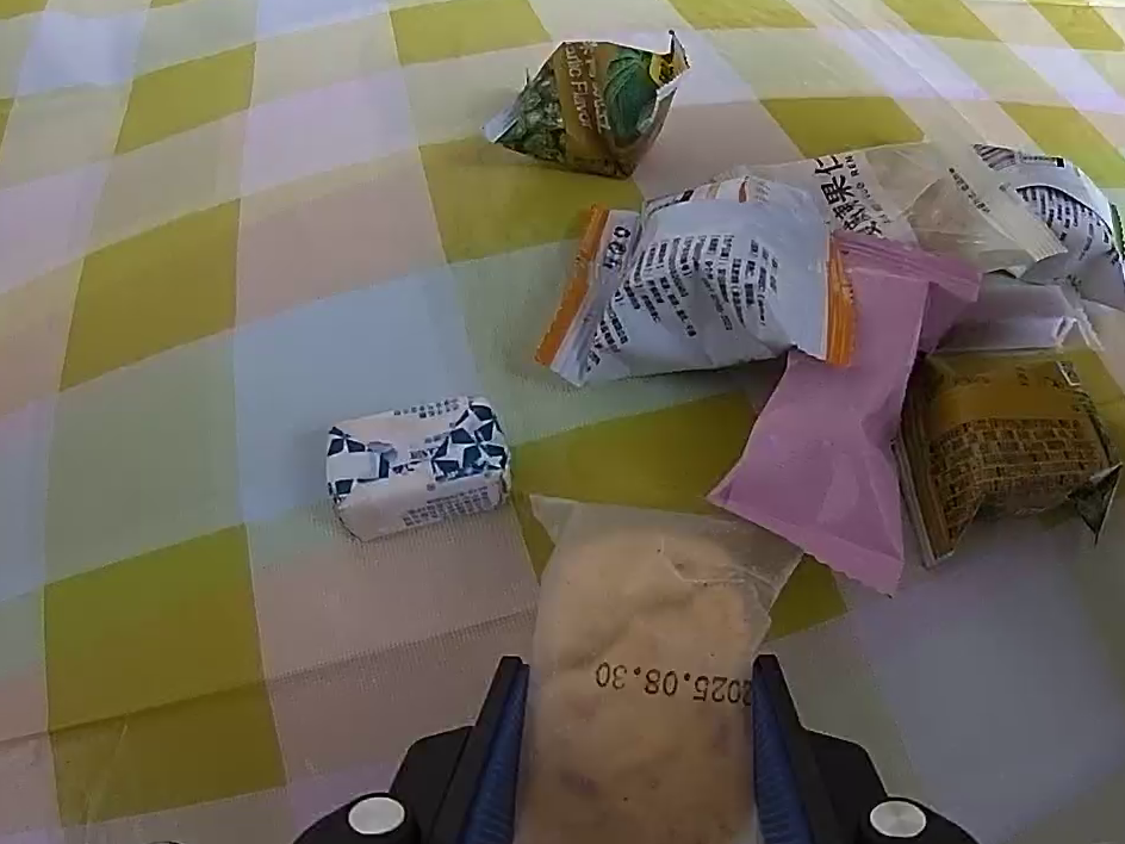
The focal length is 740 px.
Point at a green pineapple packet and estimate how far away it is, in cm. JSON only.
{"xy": [590, 106], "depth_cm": 17.4}
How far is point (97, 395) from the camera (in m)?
0.15
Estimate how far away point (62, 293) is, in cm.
16.3
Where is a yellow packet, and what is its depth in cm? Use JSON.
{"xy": [1007, 446], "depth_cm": 13.8}
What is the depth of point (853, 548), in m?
0.13
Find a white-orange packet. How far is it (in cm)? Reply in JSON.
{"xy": [697, 291], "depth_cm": 13.9}
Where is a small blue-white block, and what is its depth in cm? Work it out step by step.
Location: (420, 464)
Edge pixels: (402, 410), (430, 524)
Size in pixels = √((430 − 402)² + (524 − 410)²) = 117 px
Actual size ≈ 2.3 cm
Distance from the camera = focal length × actual size ÷ size in pixels = 740 × 2.3 ÷ 117 = 14.5 cm
